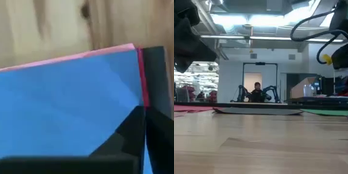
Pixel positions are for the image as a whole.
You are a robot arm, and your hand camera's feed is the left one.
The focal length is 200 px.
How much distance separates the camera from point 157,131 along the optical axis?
0.074 metres

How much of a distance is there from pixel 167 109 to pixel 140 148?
0.189 feet

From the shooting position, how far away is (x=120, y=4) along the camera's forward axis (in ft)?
0.366

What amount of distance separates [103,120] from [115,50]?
1.68 inches

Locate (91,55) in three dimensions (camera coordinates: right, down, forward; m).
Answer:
(0.003, -0.019, 0.118)

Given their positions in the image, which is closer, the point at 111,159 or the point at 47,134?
the point at 111,159

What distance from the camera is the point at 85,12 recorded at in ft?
0.390

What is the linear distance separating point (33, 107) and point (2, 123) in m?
0.025

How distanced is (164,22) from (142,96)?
4.4 cm

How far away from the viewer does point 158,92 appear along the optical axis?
0.360 feet

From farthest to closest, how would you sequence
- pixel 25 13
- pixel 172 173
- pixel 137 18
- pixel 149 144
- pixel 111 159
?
1. pixel 25 13
2. pixel 137 18
3. pixel 149 144
4. pixel 172 173
5. pixel 111 159

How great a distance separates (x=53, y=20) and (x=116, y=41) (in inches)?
1.62

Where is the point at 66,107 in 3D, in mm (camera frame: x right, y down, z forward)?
(-12, 12, 126)

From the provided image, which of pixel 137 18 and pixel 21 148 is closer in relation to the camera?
pixel 137 18

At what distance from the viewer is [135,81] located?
4.34 inches

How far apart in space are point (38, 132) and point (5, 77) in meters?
0.040

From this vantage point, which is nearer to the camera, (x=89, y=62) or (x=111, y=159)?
(x=111, y=159)

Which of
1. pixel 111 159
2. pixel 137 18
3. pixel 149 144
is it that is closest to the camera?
pixel 111 159

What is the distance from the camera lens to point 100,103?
119 millimetres

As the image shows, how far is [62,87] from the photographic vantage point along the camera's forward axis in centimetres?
12.5

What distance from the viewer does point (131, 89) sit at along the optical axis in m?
0.112

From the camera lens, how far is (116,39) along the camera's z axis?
0.115 meters

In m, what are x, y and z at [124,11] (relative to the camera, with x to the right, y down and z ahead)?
(0.022, -0.044, 0.111)
